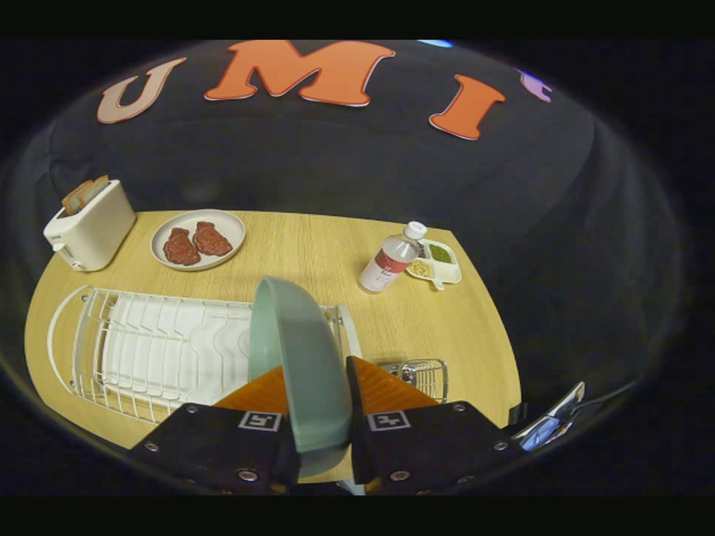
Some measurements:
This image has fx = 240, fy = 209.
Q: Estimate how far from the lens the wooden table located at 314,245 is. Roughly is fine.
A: 513 mm
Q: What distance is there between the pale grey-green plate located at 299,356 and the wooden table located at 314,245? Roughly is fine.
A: 438 mm
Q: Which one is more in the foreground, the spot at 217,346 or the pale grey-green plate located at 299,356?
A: the pale grey-green plate located at 299,356
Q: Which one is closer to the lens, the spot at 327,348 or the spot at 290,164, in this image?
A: the spot at 327,348
